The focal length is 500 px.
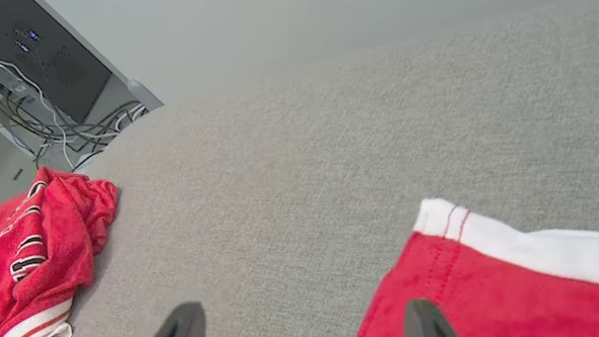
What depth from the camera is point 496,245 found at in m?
0.23

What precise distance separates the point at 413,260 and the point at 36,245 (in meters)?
0.31

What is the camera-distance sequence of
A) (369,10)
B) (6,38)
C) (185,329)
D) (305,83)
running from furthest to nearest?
1. (6,38)
2. (369,10)
3. (305,83)
4. (185,329)

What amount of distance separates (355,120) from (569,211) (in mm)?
170

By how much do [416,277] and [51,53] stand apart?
1.74 meters

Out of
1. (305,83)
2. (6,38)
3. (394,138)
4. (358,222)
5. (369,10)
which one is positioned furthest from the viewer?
(6,38)

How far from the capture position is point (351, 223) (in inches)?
11.69

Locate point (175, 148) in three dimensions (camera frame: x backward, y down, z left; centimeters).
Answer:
(-49.6, -1.8, 12.1)

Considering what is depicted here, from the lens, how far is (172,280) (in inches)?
13.79

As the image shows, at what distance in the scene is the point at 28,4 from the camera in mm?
1635

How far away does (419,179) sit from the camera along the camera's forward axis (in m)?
0.29

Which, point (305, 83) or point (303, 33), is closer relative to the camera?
point (305, 83)

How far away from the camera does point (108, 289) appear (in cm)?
39.1

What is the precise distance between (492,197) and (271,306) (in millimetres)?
134

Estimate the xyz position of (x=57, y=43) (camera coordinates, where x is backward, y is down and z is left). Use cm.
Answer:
(-169.3, -40.5, 79.0)

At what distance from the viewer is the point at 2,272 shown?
401mm

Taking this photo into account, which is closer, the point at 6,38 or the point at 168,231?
the point at 168,231

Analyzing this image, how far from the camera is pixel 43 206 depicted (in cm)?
43.9

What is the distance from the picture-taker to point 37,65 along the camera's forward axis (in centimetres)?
164.3

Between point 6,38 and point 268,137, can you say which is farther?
point 6,38

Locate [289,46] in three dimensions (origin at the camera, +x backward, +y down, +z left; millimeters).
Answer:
(-785, -181, 15)

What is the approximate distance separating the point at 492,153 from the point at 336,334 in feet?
0.43

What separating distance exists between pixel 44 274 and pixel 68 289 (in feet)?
0.08
